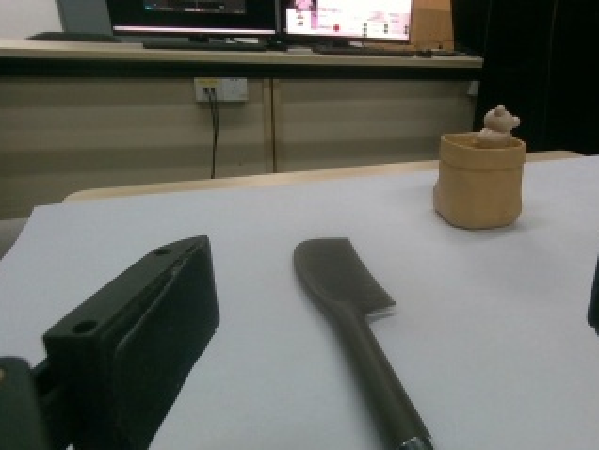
Q: 5 cm wide hole, the cup pass or not
Write 1 for yes and 0 for no.
A: 0
Q: Depth to the comb, please. In centimeters, please. Roughly is fine.
A: roughly 25 cm
